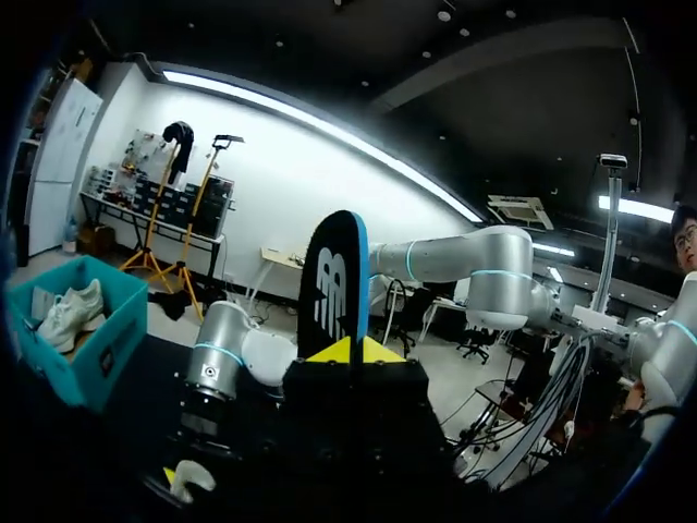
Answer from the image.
Depth check: which is nearer the camera, the spot at <312, 124> or the spot at <357, 65>? Answer in JSON. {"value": "spot at <357, 65>"}
Judging by depth only, is the spot at <503, 214> nearer to the viewer than the spot at <200, 207>? Answer in JSON. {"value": false}
Checking: how far is the spot at <312, 124> from the spot at <200, 207> (metres)? Answer in JSON. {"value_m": 1.81}
What is the depth value of the spot at <231, 222> (metres)? Answer in JSON. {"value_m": 2.59}
How far are the spot at <357, 65> and the spot at <506, 135> from each other (metres)? Answer in JSON. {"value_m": 2.10}
camera to the spot at <506, 135> distance pls
Give it in metres. Answer in JSON. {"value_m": 2.20}
